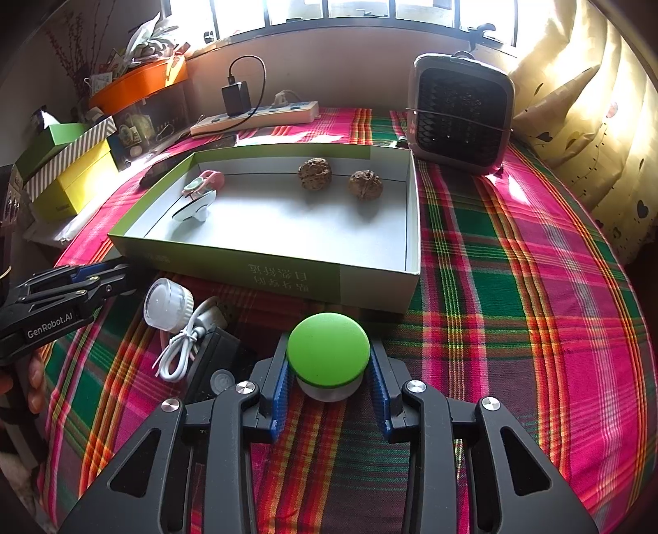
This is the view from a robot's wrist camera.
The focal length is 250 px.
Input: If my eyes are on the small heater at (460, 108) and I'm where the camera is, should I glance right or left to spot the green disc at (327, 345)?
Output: left
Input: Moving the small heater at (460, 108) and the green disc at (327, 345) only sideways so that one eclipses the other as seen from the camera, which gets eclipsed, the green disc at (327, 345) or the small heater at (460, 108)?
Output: the small heater
